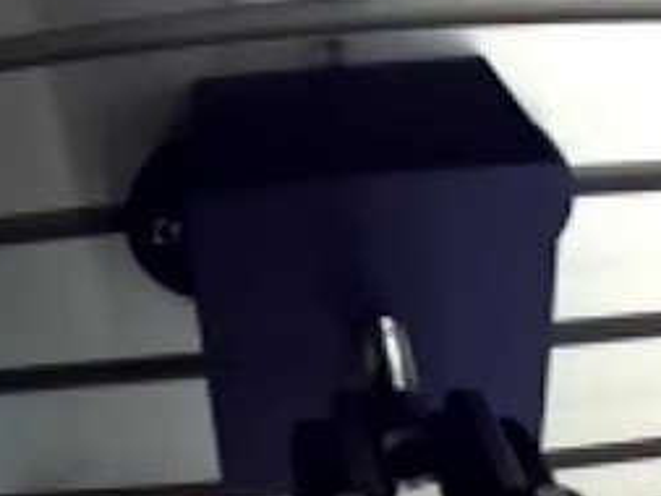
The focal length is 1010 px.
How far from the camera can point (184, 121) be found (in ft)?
0.838

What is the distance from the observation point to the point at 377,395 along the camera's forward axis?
0.183 m

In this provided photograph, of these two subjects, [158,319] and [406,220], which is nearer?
[406,220]

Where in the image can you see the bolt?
(387, 353)

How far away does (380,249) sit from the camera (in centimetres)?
19.9

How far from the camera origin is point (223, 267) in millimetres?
197

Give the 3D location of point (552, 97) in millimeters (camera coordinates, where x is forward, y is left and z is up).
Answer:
(260, -59, 40)

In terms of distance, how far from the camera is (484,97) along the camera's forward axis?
225 millimetres

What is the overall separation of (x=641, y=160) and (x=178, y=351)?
14.5 cm

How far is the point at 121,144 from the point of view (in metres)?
0.257

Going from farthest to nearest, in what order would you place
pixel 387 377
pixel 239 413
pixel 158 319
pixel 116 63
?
pixel 158 319
pixel 116 63
pixel 239 413
pixel 387 377

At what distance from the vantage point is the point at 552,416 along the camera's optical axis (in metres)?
0.312

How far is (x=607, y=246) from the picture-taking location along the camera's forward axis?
283mm

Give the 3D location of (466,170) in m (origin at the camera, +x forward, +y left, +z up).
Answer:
(0.192, -0.026, 0.015)

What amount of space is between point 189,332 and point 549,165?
132 millimetres

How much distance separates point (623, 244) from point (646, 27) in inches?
2.55

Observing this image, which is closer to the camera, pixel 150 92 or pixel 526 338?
pixel 526 338

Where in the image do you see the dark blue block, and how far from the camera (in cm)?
(356, 202), 19.3 cm

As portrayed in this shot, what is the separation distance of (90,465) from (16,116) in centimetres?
11.8
